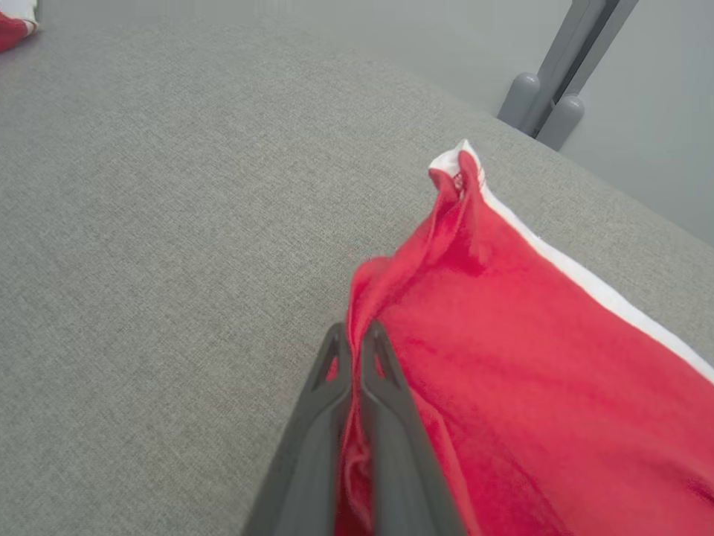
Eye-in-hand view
### Work out how far the spot at (524, 320) is from the camera's viewpoint. Reply in plain English.
Close to 16.7 centimeters.

### Work out how far the red shorts at (541, 357) is from the camera's viewpoint. Reply in plain English.
Close to 15.8 centimeters.

### Work out how far the spot at (355, 241) is from the camera's viewpoint. Reply in plain English.
Close to 20.9 centimeters.

### Work out how far the spot at (516, 338) is from the camera's viewpoint. Reply in plain English.
Close to 16.2 centimeters.

### Work out how far the spot at (10, 443) is from the camera's viewpoint. Reply in plain English.
Close to 14.8 centimeters.

### Work out how far the spot at (268, 159) is from the camera's viewpoint. Reply in plain English.
Close to 23.7 centimeters.

### Which is nearer to the camera, would you say: the spot at (669, 372) or the spot at (460, 25)? Reply in plain English.
The closer one is the spot at (669, 372).

### Report the point-to-point distance between the red shorts at (541, 357) and the spot at (10, 443). Reply in plain English.
Straight line: 23.6 centimeters.

